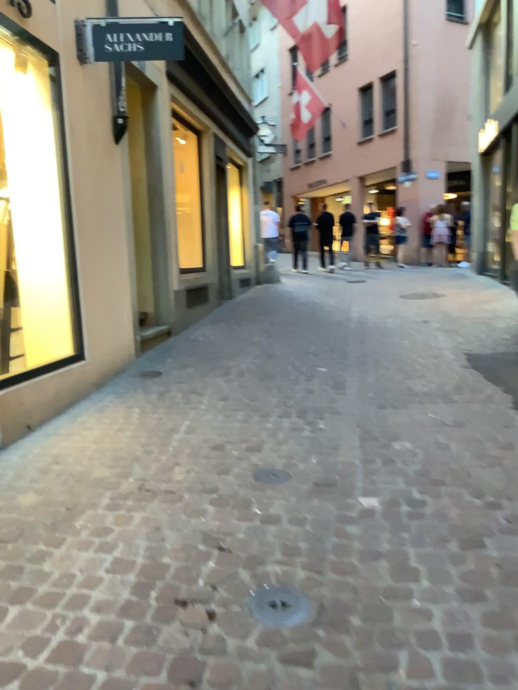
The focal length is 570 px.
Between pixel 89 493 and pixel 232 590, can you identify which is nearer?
pixel 232 590

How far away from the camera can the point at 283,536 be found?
230 centimetres

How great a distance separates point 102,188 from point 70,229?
2.04ft

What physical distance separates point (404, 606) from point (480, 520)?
0.67 metres

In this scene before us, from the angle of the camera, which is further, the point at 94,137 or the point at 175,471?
the point at 94,137

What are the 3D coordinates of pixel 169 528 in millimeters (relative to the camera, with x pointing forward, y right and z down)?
(2369, -363, 788)

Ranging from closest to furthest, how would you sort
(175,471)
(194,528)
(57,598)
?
(57,598) → (194,528) → (175,471)

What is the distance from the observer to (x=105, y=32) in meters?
4.36

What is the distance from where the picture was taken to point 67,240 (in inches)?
165

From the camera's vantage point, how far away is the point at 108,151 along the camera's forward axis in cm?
473

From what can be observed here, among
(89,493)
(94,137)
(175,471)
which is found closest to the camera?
(89,493)

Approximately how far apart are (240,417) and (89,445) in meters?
0.97

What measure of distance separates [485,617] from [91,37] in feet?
14.7

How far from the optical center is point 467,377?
4465 millimetres

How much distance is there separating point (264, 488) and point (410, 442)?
0.97 meters

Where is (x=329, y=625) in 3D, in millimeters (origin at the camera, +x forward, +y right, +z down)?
(1776, 220, 891)

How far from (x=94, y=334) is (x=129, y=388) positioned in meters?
0.50

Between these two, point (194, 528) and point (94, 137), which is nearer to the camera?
point (194, 528)

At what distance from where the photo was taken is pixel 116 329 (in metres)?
4.83

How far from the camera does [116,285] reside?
15.8ft

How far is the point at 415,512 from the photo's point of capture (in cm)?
245

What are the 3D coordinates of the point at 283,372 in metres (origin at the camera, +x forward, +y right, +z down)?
(4.88, 0.22, 0.29)

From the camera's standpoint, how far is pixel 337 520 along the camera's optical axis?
95.4 inches
